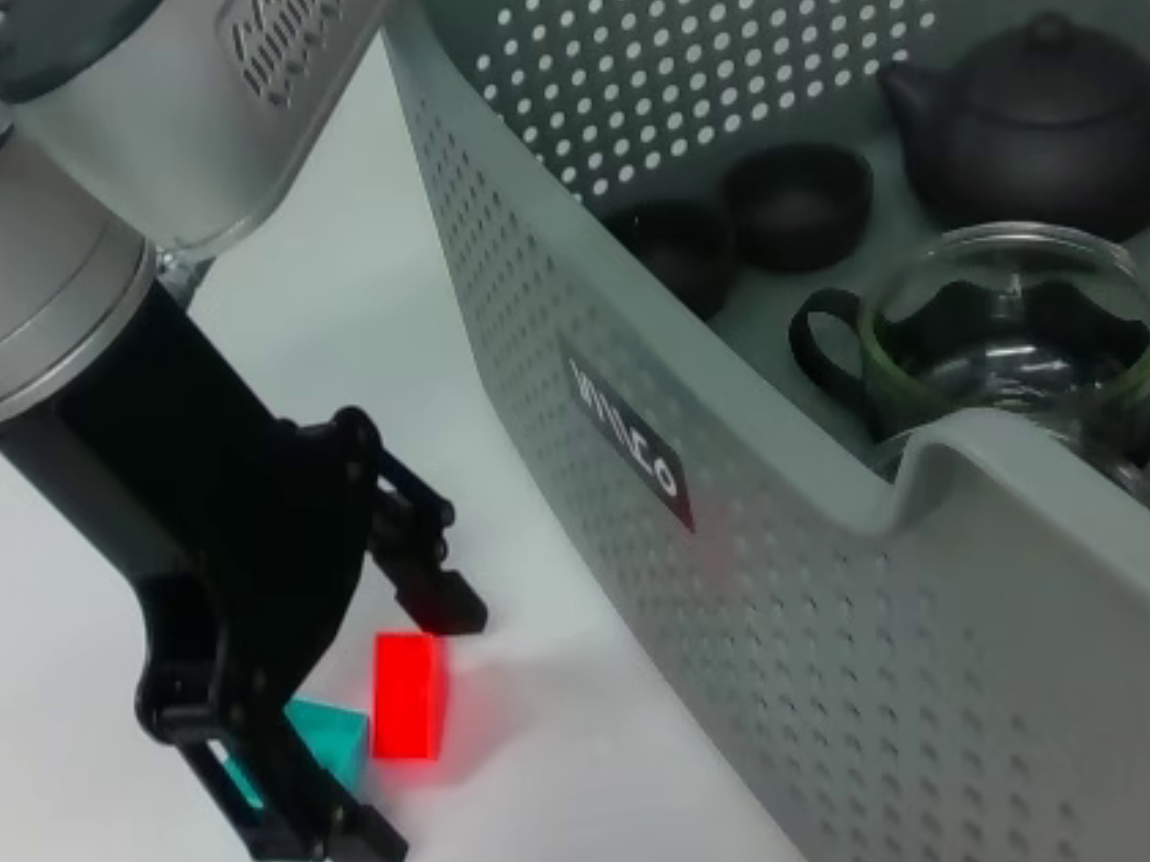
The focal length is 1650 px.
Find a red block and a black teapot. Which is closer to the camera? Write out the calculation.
Red block: pixel (401, 693), depth ≈ 41.2 cm
Black teapot: pixel (1066, 97), depth ≈ 48.7 cm
Compare the depths: 41.2 < 48.7
Closer: red block
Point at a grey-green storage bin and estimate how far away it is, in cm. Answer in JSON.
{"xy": [765, 589], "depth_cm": 30.9}
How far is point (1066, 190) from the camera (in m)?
0.486
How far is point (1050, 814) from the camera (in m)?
0.247
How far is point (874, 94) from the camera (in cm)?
55.0
